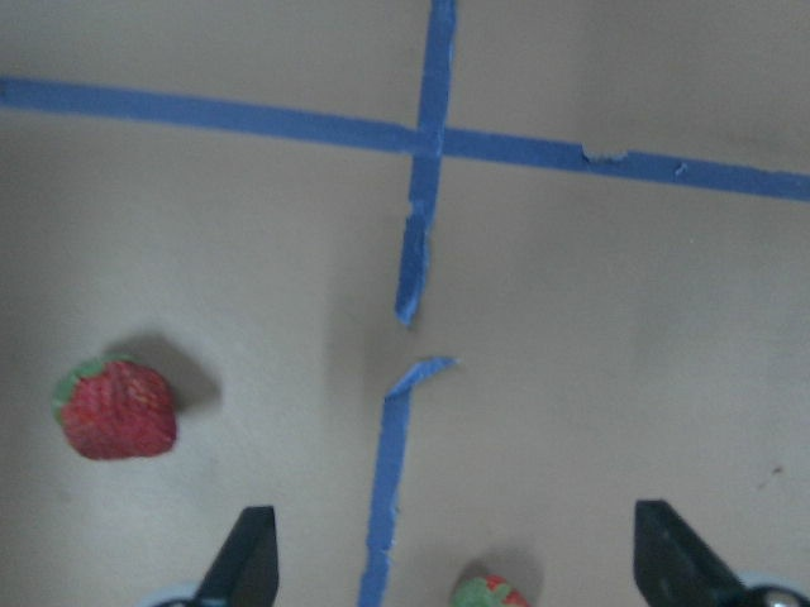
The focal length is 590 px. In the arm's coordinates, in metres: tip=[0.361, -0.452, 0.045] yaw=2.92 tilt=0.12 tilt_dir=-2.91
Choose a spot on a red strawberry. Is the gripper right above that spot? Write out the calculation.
Red strawberry: at (114, 411)
Spot straight below the gripper: (427, 460)
Offset right in the picture ≈ -0.095 m
Offset up in the picture ≈ 0.029 m
Picture right, in the arm's axes = (cos(yaw), sin(yaw)) = (cos(2.92), sin(2.92)) = (-0.976, 0.220)
Picture up, in the arm's axes = (-sin(yaw), cos(yaw)) = (-0.220, -0.976)
Move = offset right · picture right + offset up · picture up = -0.095 · (-0.976, 0.220) + 0.029 · (-0.220, -0.976) = (0.086, -0.049) m
Target = tip + move = (0.361, -0.452) + (0.086, -0.049) = (0.447, -0.501) m
Length of the move = √(0.086² + (-0.049)²) = 0.099 m
Lined up (within 0.02 m)? 0.099 ≥ 0.02, so no
